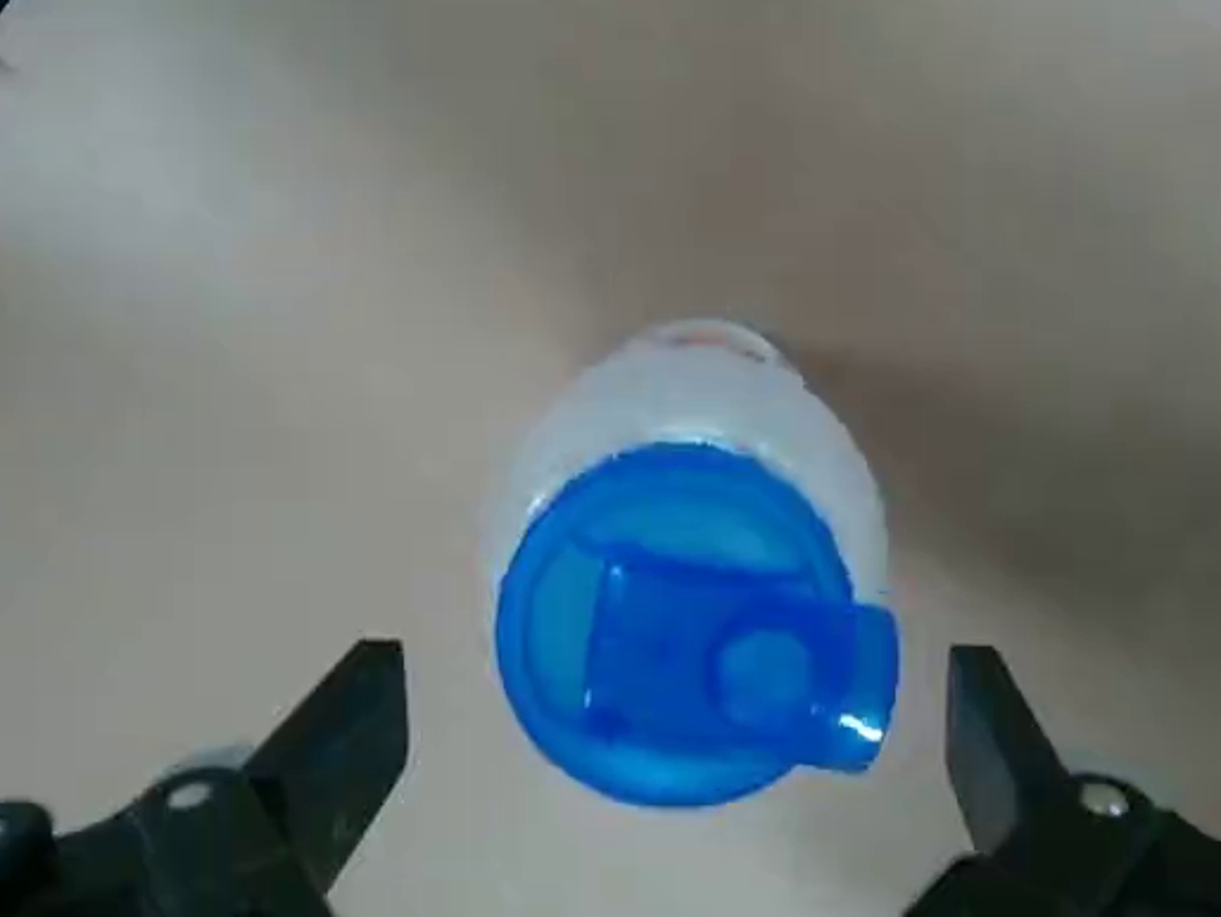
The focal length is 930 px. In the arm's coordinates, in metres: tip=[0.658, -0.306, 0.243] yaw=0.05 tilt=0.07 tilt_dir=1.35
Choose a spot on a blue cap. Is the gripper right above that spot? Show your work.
Blue cap: pixel (682, 621)
Where the gripper would land: (682, 658)
Error right in the picture ≈ 0.000 m
Error up in the picture ≈ 0.010 m
Picture right, in the arm's axes = (cos(yaw), sin(yaw)) = (cos(0.05), sin(0.05)) = (0.999, 0.050)
Picture up, in the arm's axes = (-sin(yaw), cos(yaw)) = (-0.050, 0.999)
Move = error right · picture right + error up · picture up = 0.000 · (0.999, 0.050) + 0.010 · (-0.050, 0.999) = (-0.001, 0.010) m
Target = tip + move = (0.658, -0.306) + (-0.001, 0.010) = (0.657, -0.296) m
Distance to move = √((-0.001)² + 0.010²) = 0.010 m
Lined up (within 0.02 m)? 0.010 < 0.02, so yes
